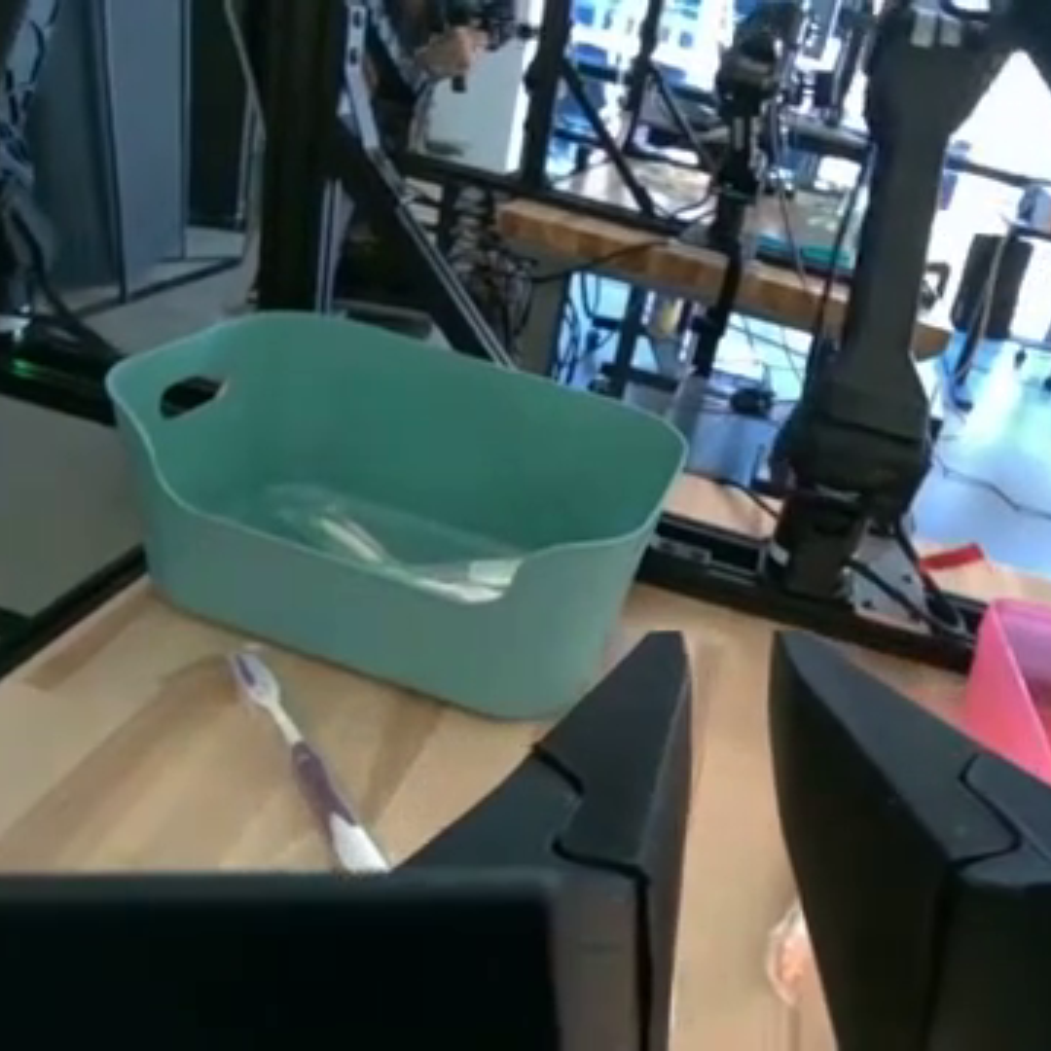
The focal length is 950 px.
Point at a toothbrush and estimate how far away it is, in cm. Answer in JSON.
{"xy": [354, 848], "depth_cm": 38.5}
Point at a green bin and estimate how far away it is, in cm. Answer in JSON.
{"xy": [491, 477], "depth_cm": 59.5}
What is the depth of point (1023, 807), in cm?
6.6
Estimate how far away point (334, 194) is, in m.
0.56
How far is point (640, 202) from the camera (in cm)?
168.2
